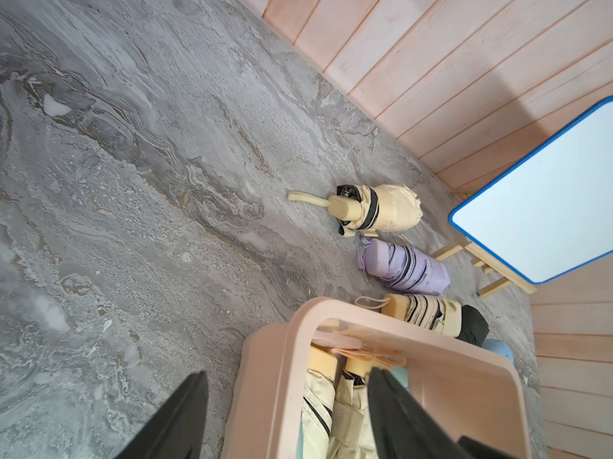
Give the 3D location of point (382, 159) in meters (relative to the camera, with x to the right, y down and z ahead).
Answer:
(0.140, -0.122, 0.496)

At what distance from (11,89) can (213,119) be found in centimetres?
18.0

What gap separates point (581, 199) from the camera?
15.36 inches

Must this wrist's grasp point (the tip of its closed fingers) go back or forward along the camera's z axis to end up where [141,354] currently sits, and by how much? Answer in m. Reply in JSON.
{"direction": "forward", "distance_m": 0.124}

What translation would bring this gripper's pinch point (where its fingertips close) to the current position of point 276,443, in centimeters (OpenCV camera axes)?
(-1.0, 5.4, 3.9)

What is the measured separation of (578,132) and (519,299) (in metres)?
0.486

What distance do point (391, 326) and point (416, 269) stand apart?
0.224 m

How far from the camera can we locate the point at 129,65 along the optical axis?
0.277 meters

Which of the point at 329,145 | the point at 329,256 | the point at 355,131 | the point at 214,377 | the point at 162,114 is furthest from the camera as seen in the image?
the point at 355,131

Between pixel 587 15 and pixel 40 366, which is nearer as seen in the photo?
pixel 40 366

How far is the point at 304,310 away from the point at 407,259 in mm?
279

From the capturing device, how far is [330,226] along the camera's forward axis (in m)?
0.381

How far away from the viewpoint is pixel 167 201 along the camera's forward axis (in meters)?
0.262

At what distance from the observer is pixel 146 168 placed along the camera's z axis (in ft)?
0.849

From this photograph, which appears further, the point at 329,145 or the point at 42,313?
the point at 329,145

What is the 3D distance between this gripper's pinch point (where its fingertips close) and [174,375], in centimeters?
19.1

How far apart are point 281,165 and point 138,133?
0.565ft

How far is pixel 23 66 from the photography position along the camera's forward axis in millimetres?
221

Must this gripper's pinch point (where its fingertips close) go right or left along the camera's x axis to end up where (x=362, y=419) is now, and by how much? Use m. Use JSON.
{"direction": "right", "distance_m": 0.062}

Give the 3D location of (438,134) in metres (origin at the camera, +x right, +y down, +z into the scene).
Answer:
(0.267, -0.183, 0.554)

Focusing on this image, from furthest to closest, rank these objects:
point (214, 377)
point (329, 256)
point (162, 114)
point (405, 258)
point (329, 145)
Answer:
1. point (329, 145)
2. point (405, 258)
3. point (329, 256)
4. point (162, 114)
5. point (214, 377)

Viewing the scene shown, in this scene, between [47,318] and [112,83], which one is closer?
[47,318]

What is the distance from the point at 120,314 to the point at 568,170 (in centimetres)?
54.0

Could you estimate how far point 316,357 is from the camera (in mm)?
278

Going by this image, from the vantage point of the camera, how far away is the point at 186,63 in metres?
0.317

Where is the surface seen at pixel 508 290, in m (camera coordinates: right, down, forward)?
(0.481, 0.137, 0.650)

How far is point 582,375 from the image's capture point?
0.614 metres
